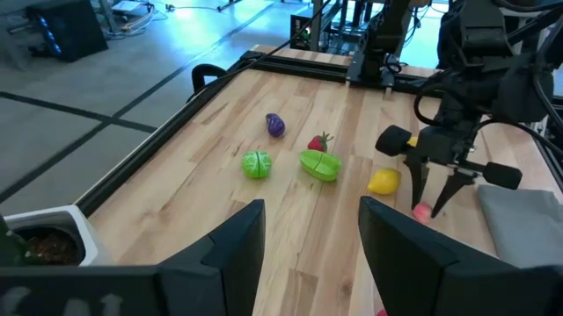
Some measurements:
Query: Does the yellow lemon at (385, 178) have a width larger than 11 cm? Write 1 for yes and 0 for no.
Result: 0
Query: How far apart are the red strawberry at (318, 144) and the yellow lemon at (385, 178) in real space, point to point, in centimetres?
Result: 14.4 cm
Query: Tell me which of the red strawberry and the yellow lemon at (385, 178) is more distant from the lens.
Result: The red strawberry
